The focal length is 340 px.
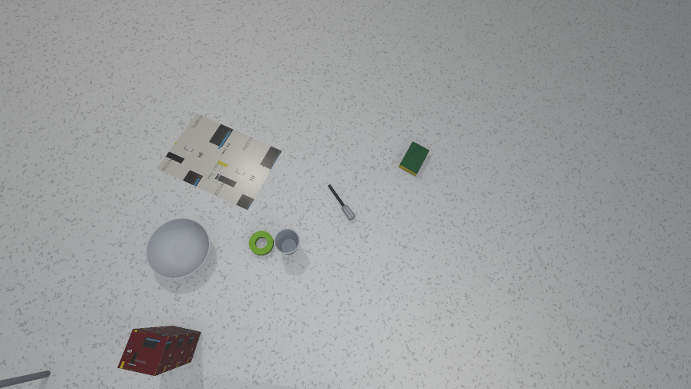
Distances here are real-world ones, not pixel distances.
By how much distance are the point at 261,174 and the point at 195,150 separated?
0.21 m

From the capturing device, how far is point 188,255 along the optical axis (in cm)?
90.4

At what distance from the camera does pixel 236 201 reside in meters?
0.97

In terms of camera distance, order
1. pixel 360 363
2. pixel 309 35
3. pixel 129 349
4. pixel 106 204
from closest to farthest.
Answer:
pixel 129 349, pixel 360 363, pixel 106 204, pixel 309 35

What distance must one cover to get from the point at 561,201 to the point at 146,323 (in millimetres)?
1235

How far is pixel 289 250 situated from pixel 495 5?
1.23 metres

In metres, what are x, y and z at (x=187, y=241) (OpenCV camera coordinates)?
(-0.429, 0.127, 0.916)

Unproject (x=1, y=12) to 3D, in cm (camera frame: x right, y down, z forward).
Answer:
(-113.9, -60.2, 111.6)

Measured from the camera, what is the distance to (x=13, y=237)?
0.89 m

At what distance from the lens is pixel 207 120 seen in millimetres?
1048

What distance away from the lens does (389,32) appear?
1230mm

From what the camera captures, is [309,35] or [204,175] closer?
[204,175]

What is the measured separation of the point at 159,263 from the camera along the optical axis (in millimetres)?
871

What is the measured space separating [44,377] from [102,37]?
3.312ft

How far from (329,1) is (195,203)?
34.80 inches

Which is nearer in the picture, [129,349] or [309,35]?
[129,349]

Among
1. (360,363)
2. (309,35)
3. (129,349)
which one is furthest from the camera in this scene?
(309,35)

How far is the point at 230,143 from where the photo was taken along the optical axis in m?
1.03

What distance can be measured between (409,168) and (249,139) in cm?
49.8

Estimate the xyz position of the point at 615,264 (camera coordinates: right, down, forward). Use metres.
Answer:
(0.806, 0.208, 1.004)

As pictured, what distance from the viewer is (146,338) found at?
0.66 metres

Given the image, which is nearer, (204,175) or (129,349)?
(129,349)

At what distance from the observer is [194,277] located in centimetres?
89.1
